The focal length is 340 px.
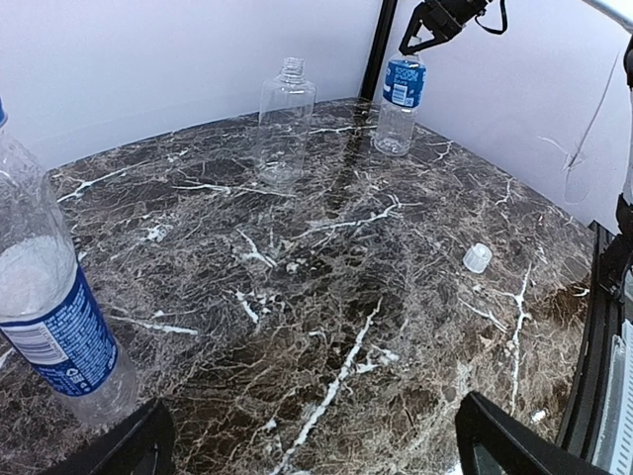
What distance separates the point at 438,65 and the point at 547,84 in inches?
11.49

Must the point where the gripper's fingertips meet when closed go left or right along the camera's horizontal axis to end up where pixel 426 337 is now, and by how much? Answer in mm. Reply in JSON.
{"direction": "right", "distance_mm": 114}

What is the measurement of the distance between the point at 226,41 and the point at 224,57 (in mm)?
34

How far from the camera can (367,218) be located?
0.447 metres

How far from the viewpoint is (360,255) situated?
0.388 meters

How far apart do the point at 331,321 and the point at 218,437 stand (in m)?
0.149

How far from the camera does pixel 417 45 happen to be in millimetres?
439

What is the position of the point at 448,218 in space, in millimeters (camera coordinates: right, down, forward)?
(213, -29, 485)

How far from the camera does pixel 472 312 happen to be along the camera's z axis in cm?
34.7

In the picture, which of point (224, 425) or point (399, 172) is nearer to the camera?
point (224, 425)

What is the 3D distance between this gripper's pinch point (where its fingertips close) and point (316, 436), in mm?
163

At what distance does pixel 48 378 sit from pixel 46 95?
45.2 centimetres

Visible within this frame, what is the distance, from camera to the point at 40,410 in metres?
0.186

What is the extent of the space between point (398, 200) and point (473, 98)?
1.577 feet

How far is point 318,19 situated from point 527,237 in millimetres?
631

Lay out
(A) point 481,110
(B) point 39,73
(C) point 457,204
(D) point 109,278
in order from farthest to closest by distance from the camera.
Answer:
1. (A) point 481,110
2. (C) point 457,204
3. (B) point 39,73
4. (D) point 109,278

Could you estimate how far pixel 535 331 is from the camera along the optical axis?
0.335 metres

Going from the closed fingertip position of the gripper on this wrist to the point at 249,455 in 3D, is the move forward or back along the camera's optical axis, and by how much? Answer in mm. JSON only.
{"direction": "forward", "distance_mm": 113}

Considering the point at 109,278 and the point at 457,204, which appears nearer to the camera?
the point at 109,278

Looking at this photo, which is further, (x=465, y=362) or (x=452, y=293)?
(x=452, y=293)

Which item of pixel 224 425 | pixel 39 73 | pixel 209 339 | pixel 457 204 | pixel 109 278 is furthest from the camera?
pixel 457 204

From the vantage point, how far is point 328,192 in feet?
1.571

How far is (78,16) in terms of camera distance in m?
0.343

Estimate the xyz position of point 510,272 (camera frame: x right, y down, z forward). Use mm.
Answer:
(280, 49, 411)

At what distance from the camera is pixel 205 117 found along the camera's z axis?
2.048 ft

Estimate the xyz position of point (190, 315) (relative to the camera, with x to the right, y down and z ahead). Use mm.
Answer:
(-106, 70, 289)

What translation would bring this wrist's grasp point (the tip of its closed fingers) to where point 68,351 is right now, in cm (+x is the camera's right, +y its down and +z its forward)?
(-12.1, 0.2, 4.1)
